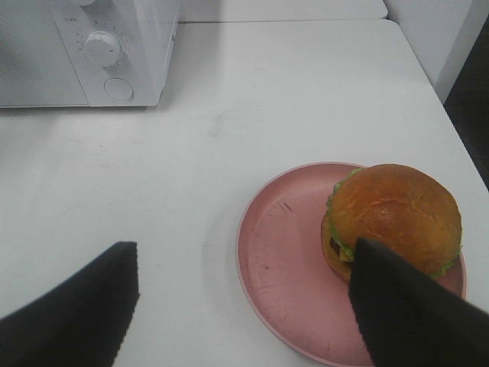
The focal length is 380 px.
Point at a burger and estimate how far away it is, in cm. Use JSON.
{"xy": [397, 215], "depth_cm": 29.8}
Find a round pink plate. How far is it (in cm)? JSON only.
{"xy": [283, 253], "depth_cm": 38.2}
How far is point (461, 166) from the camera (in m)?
0.46
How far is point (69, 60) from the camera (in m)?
0.46
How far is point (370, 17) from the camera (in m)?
0.69
